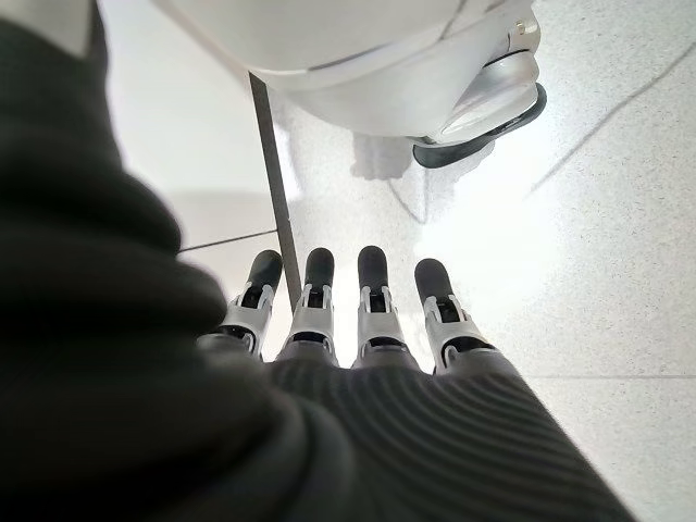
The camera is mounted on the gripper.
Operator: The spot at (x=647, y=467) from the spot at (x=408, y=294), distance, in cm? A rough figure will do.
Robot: 46 centimetres
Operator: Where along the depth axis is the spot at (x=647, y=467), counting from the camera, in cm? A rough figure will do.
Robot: 49 centimetres
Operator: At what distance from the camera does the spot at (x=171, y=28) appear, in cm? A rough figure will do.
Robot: 37 centimetres
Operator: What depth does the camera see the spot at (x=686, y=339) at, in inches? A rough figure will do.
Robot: 18 inches
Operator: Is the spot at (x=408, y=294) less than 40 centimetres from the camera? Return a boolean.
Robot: false
